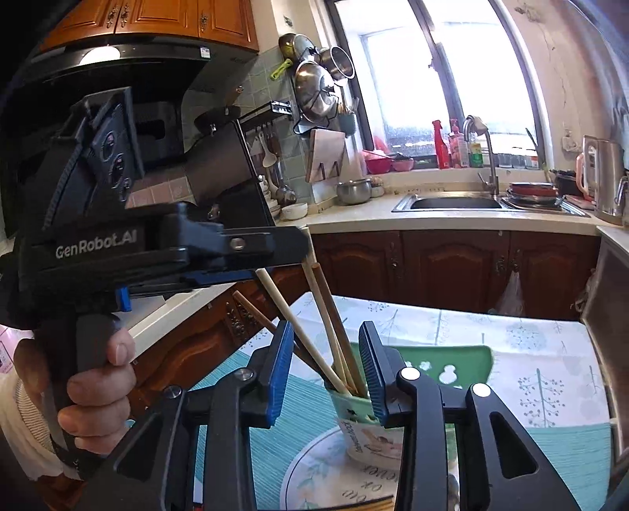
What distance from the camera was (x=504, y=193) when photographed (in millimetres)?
896

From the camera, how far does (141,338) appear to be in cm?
40.8

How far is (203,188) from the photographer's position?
3.232 ft

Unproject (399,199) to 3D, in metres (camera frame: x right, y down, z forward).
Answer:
(0.360, -0.334, 1.082)

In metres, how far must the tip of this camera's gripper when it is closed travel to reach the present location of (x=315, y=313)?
0.398

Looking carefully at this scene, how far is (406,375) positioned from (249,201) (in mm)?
922

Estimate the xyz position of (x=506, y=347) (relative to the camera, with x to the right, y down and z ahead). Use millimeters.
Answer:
(297, 126, 295)

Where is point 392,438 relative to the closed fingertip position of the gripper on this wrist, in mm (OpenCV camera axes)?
(51, 93, 18)

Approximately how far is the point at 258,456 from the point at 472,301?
2.575 ft

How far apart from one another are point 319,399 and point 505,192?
1.243 meters

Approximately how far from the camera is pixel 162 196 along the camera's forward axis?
92.9 cm

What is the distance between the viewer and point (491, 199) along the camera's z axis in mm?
838

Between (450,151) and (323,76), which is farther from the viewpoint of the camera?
(450,151)

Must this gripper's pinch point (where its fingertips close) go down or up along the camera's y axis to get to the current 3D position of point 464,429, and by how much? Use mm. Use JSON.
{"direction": "down", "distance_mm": 21}

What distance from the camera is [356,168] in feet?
4.231

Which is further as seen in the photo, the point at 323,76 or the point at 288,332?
the point at 323,76

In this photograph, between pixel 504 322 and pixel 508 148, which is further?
pixel 508 148

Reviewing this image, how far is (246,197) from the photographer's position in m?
0.879

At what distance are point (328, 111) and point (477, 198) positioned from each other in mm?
836

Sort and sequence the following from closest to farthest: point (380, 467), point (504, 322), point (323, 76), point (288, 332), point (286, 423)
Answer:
point (288, 332) → point (380, 467) → point (286, 423) → point (504, 322) → point (323, 76)

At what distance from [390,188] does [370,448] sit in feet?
4.278

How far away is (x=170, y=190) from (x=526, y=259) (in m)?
1.495

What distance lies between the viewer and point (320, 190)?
44.60 inches

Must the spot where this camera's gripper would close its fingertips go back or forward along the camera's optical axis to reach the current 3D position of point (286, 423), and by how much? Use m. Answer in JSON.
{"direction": "forward", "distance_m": 0.141}

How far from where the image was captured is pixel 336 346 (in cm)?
15.1

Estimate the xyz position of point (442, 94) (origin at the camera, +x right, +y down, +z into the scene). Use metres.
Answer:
(0.711, -1.045, 1.029)

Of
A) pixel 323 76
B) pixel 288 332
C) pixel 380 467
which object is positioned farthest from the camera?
pixel 323 76
